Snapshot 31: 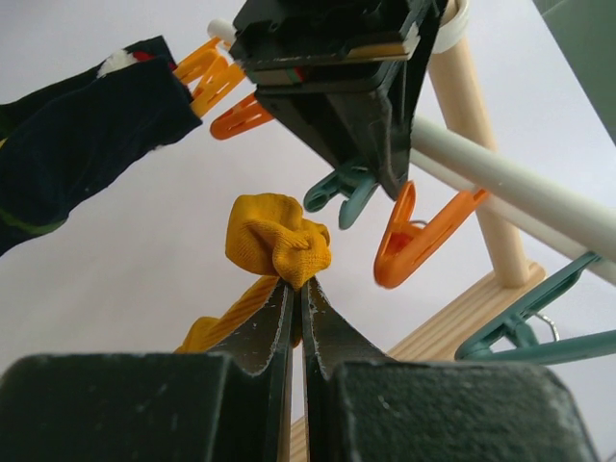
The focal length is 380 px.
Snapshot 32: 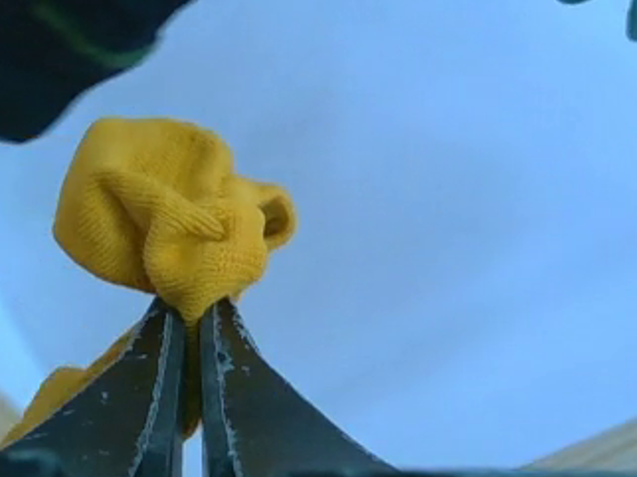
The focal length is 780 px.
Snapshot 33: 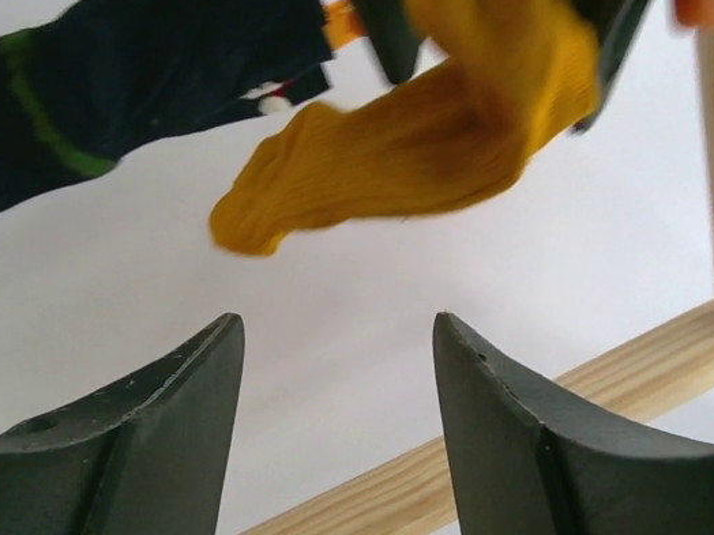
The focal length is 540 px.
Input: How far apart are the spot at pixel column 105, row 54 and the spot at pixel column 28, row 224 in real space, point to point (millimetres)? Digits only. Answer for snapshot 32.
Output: 313
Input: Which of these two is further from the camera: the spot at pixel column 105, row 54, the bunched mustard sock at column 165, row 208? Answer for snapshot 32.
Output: spot at pixel column 105, row 54
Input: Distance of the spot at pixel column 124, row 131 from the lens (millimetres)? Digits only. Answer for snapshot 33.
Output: 278
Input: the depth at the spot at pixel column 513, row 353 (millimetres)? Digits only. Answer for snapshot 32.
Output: 526
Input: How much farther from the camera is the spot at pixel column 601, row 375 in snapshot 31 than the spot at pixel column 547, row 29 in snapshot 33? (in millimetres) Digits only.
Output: 379
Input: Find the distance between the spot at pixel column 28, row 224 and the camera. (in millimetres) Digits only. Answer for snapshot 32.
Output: 579
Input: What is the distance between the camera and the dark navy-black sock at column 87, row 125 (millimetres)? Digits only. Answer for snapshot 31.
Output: 246
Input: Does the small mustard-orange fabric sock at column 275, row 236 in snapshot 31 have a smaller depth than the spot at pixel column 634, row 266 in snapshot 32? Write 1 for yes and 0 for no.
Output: 1
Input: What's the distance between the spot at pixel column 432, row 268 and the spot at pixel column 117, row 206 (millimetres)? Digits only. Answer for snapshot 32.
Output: 410
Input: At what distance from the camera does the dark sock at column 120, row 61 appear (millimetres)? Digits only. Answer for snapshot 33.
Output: 265
